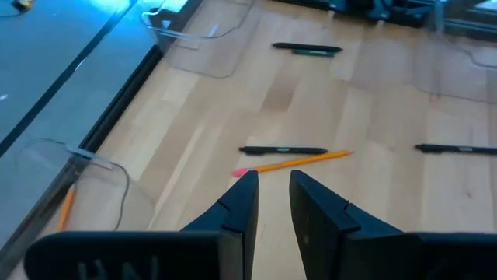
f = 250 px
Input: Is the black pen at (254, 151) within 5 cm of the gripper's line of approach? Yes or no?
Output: no
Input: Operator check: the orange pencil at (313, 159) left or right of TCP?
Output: right
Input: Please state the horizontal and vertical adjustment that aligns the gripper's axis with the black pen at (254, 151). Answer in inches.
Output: 0.2 in left and 4.0 in down
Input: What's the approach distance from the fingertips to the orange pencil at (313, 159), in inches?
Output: ~10.9 in
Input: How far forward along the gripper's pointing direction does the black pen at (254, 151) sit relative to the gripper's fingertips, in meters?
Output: ~0.290 m
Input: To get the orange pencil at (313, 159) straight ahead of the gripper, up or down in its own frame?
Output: down
